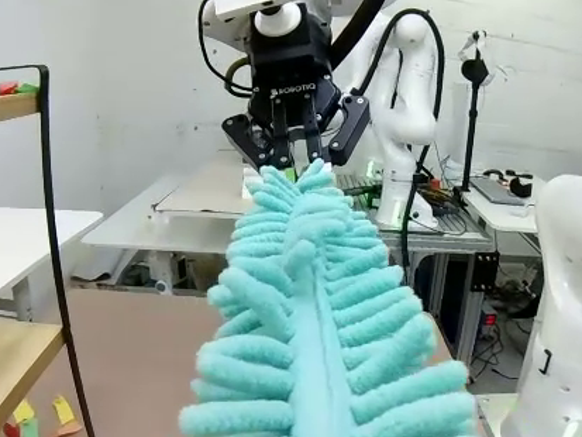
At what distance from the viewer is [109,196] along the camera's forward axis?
3347mm

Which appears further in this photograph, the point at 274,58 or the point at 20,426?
the point at 20,426

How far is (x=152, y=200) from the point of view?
2216 millimetres

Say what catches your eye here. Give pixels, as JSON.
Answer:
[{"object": "duster", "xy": [323, 379]}]

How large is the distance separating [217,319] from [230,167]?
1558mm

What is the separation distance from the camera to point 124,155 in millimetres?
3277

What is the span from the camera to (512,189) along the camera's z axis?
204.0cm

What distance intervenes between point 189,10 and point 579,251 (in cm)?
302.4

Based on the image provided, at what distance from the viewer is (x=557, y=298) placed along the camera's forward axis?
0.589 metres

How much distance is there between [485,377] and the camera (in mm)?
2156

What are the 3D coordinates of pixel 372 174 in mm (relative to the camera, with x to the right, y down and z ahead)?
(376, -208, 2342)

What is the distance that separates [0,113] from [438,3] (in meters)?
3.308

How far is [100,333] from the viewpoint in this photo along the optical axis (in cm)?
66.7

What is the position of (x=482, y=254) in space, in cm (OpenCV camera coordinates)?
(66.4, 11.8, 168.9)

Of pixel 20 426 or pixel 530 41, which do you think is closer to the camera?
pixel 20 426

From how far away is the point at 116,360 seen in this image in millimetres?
610

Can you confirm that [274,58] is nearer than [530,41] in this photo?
Yes

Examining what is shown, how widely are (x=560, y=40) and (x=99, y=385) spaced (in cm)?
362.5
